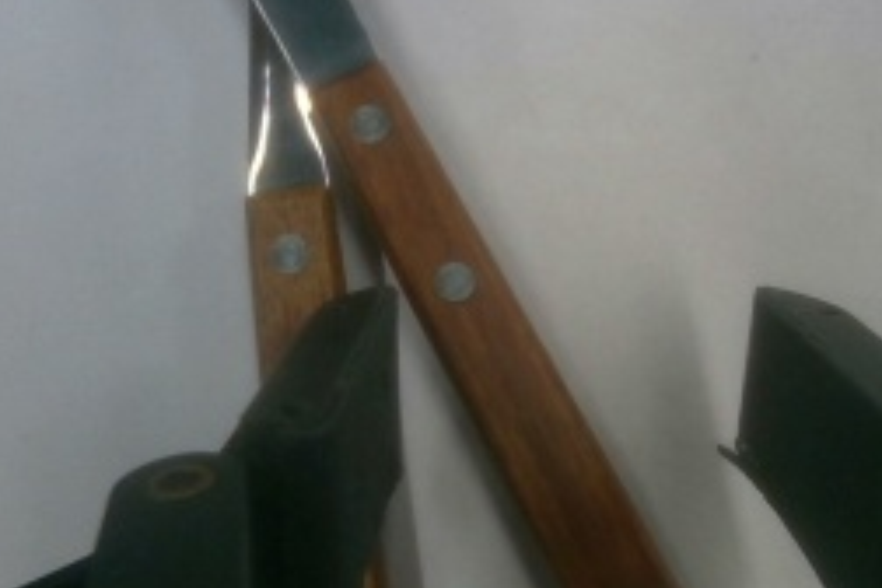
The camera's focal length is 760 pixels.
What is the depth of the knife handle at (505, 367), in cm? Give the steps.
Physical span ≈ 1.5 cm
Edge pixels: (461, 391), (544, 347)
Span in the image = √((544 - 461)² + (391 - 347)²) = 94 px
Distance from the camera = focal length × physical span / span in the image = 760 × 1.5 / 94 = 12.1 cm
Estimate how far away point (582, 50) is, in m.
0.13
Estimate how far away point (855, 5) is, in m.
0.14
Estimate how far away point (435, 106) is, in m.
0.13
